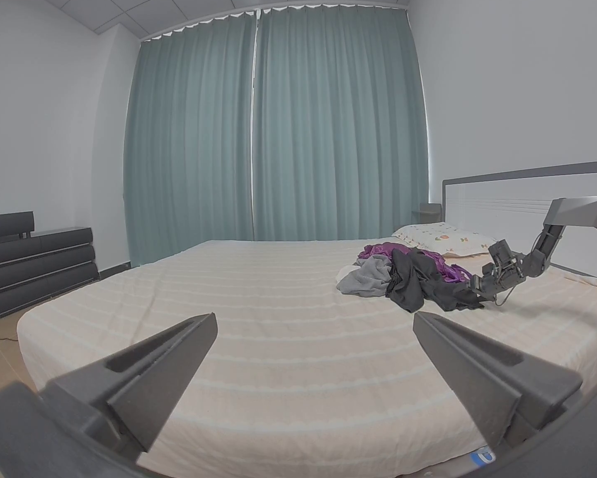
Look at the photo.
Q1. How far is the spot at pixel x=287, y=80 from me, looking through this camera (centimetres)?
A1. 171.6 cm or so.

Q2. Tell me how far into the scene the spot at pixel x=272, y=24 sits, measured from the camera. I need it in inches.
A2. Roughly 63.0 in.

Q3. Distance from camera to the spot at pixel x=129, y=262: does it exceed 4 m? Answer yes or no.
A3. no

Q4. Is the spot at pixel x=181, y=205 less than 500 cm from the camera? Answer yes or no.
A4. yes

